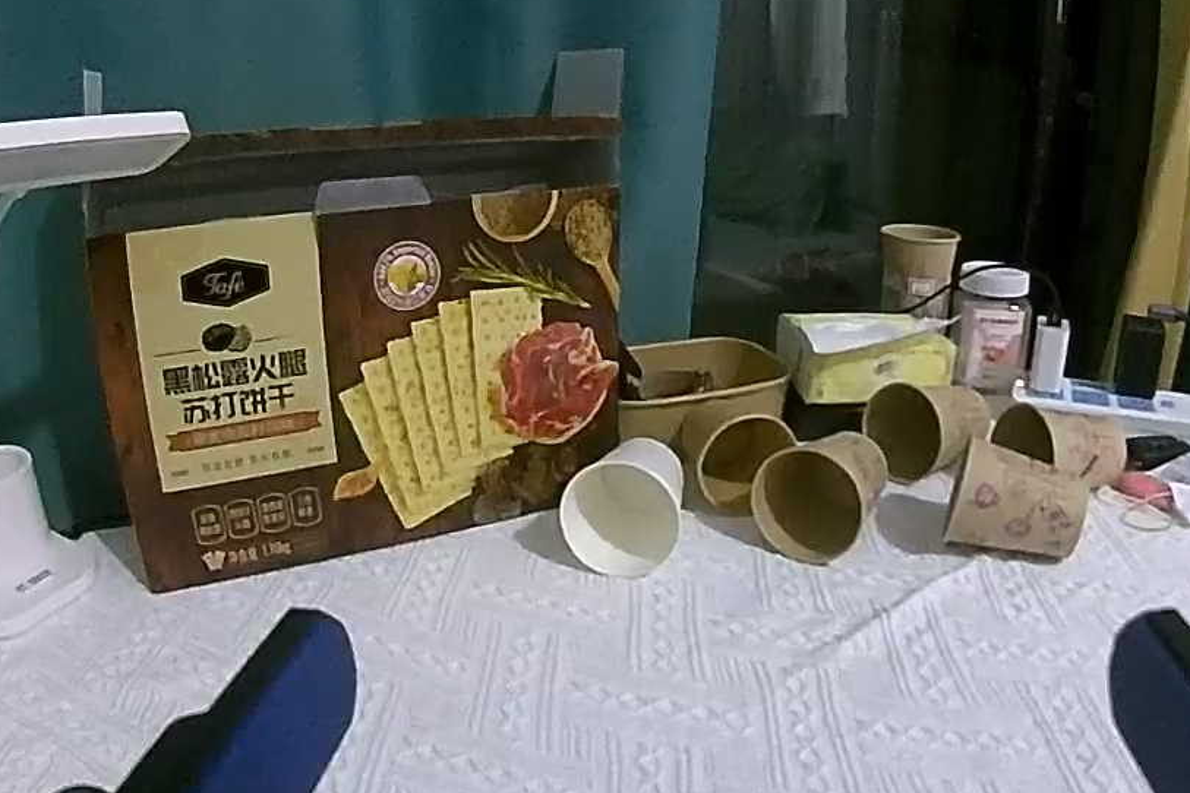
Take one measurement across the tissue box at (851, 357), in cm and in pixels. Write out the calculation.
Physical size ~ 14.1 cm
Edge pixels: (779, 357), (955, 357)
Size in the image = 955 - 779 = 176 px
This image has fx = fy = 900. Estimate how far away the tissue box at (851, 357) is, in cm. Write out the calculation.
Distance = focal length * physical size / size in the image = 900 * 14.1 / 176 = 72.1 cm
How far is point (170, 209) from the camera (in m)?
0.405
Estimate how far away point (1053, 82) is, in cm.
120.4
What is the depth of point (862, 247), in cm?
143.3
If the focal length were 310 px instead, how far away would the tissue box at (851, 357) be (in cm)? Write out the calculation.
Distance = focal length * physical size / size in the image = 310 * 14.1 / 176 = 24.8 cm
